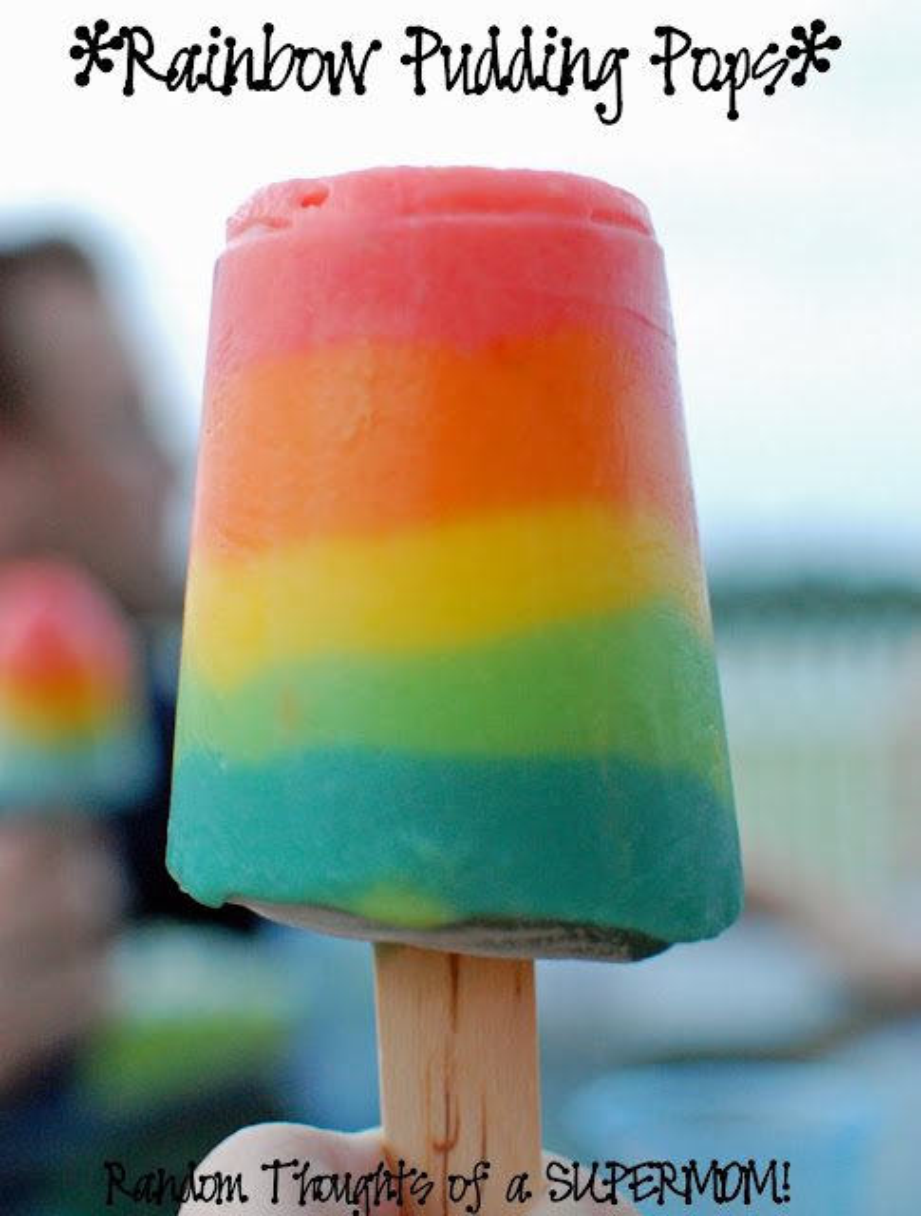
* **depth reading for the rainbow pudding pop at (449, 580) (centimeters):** 21.7
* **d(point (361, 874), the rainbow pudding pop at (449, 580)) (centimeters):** 3.3
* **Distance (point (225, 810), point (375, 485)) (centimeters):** 4.1
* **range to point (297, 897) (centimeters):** 22.1
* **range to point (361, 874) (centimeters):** 21.8
